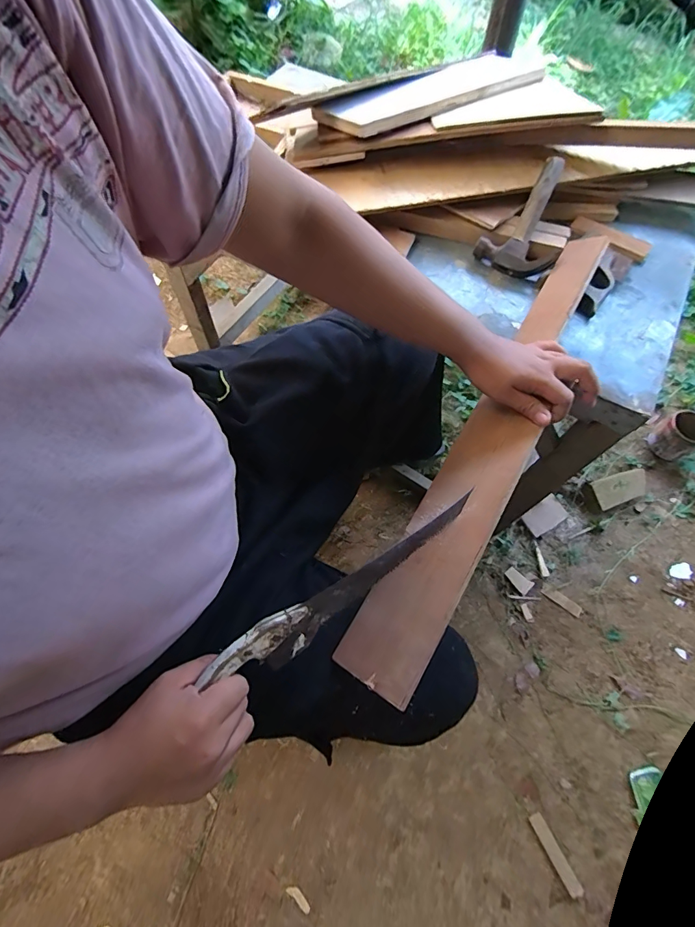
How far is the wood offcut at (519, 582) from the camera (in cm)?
105.8
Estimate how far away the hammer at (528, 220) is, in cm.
68.9
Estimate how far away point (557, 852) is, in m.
0.812
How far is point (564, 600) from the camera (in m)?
1.038
